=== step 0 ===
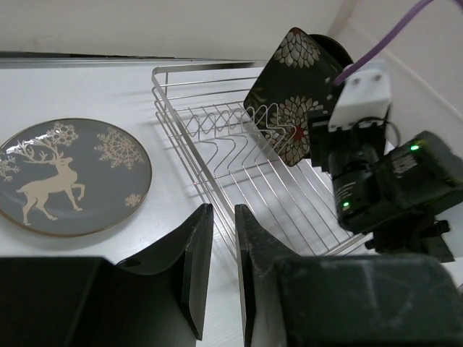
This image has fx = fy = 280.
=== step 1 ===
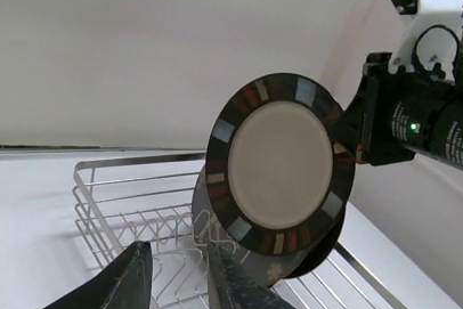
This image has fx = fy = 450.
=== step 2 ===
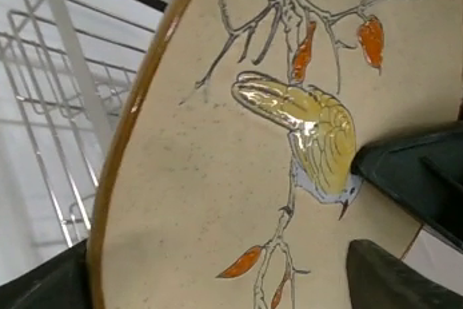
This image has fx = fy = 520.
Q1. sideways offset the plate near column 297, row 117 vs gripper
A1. Estimate: 2.3 centimetres right.

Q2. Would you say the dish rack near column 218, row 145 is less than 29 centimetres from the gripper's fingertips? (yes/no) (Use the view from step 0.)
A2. No.

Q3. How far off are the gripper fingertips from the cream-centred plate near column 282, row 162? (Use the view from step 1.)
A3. 41.5 centimetres.

